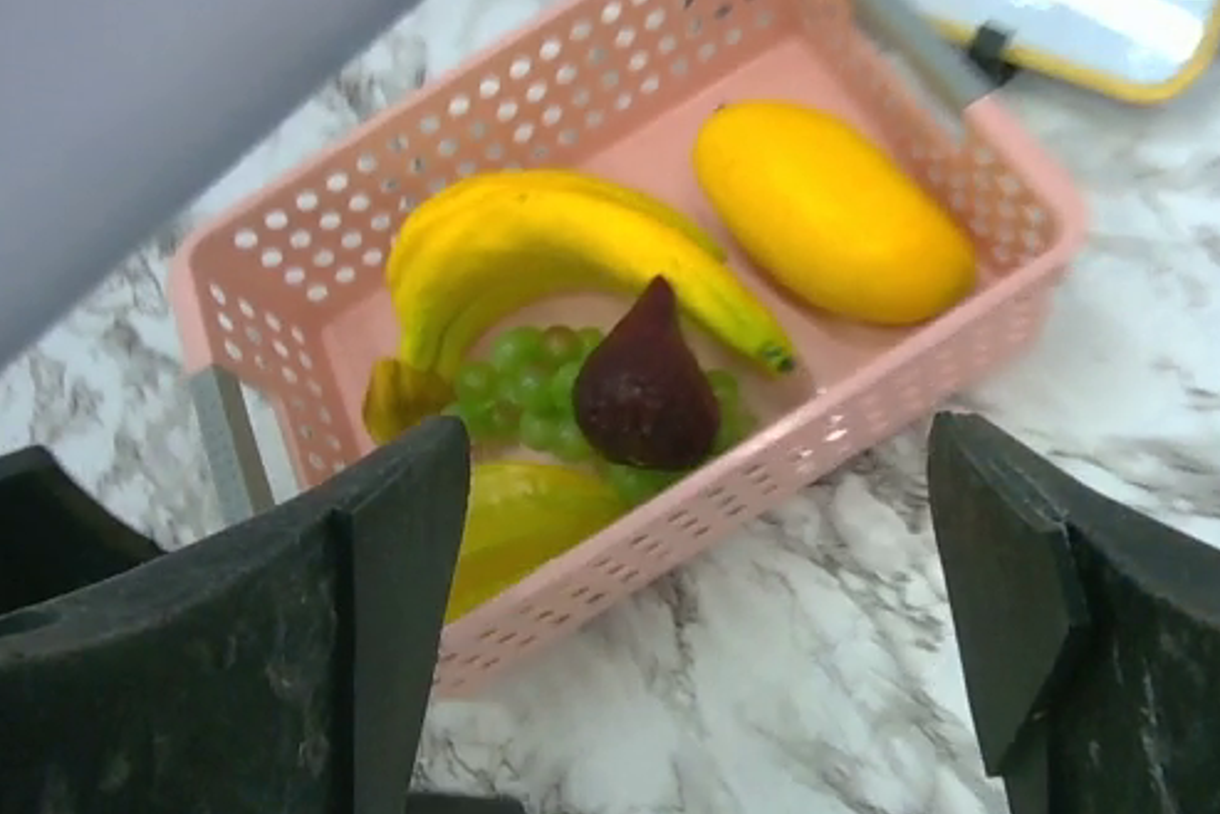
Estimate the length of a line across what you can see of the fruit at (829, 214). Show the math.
Physical span ≈ 6.1 cm
Edge pixels: (772, 275), (884, 157)
Span in the image = √((884 − 772)² + (275 − 157)²) = 163 px
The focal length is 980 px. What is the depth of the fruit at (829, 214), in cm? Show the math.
Distance from the camera = focal length × physical span / span in the image = 980 × 6.1 / 163 = 36.7 cm
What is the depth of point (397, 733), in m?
0.115
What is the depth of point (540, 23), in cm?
39.1
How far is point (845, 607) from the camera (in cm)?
35.1
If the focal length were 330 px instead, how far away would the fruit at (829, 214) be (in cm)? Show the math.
Distance from the camera = focal length × physical span / span in the image = 330 × 6.1 / 163 = 12.3 cm
